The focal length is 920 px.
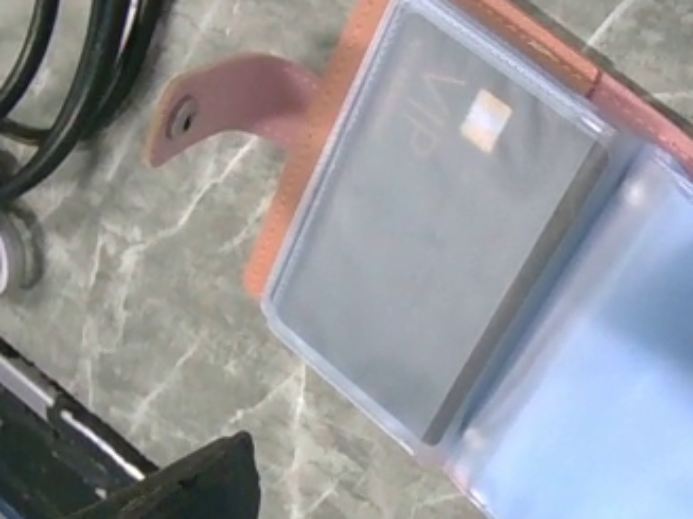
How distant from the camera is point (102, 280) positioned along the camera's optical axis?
306 mm

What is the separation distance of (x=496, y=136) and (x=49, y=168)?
143 mm

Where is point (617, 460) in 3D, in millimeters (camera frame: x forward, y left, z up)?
(190, -58, -43)

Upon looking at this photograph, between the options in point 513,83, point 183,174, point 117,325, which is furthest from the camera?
point 117,325

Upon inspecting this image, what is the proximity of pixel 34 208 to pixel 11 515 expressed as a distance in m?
0.125

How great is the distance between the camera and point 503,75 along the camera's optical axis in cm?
18.8

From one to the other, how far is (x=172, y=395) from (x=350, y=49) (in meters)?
0.130

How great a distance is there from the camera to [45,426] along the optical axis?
34.3 cm

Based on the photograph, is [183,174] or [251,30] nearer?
[251,30]

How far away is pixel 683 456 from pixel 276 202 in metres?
0.122

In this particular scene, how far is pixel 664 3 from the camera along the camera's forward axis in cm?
17.6

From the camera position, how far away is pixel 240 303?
0.269 metres

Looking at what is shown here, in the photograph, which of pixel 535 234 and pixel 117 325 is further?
pixel 117 325

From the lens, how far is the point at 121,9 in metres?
0.259

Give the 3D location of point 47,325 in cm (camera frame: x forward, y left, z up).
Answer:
(32.9, 9.8, -2.3)

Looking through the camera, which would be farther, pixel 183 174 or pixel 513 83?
pixel 183 174

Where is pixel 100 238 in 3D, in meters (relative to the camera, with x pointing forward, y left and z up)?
(0.302, 0.073, 0.006)

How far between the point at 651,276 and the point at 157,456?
0.612ft

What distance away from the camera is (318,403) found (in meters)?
0.258

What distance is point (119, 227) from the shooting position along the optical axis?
29.5 centimetres

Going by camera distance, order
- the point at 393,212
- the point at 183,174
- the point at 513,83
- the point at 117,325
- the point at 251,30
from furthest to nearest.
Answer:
1. the point at 117,325
2. the point at 183,174
3. the point at 251,30
4. the point at 393,212
5. the point at 513,83

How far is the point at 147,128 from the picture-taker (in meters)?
0.278

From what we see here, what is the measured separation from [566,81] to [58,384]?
8.64 inches
